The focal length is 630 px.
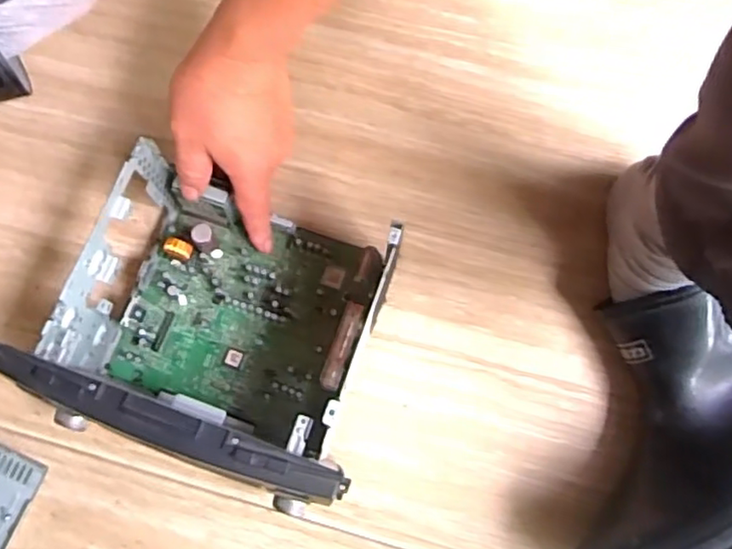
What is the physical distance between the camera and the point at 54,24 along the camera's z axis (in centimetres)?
51.5

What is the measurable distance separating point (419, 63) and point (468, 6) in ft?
0.230

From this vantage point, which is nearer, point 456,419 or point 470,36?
point 456,419

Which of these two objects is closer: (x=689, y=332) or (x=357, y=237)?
(x=689, y=332)

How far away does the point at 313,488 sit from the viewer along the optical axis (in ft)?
1.122

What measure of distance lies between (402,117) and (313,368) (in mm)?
222

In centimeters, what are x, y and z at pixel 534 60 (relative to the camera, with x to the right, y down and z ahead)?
(14.1, -17.9, 52.8)

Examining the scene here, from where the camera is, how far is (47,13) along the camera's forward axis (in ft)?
1.640

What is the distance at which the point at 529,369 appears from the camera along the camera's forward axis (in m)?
0.474

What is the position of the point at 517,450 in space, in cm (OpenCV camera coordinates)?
(11.1, 12.9, 46.4)

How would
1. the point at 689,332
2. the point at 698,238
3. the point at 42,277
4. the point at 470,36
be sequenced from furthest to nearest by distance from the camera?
the point at 470,36
the point at 42,277
the point at 689,332
the point at 698,238

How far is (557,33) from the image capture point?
53.3 cm

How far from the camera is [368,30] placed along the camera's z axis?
0.533 m

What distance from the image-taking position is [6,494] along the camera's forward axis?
0.450m

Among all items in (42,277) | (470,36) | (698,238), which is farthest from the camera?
(470,36)

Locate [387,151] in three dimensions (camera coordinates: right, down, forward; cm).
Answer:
(1.8, -10.2, 51.9)

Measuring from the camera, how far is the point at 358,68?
52.8 centimetres

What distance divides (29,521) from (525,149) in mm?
472

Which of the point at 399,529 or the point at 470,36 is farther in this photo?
the point at 470,36

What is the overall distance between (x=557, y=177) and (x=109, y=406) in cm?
37.9

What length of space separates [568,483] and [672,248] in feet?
0.626

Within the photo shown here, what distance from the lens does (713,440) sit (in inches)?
16.36

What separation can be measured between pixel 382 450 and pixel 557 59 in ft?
1.141
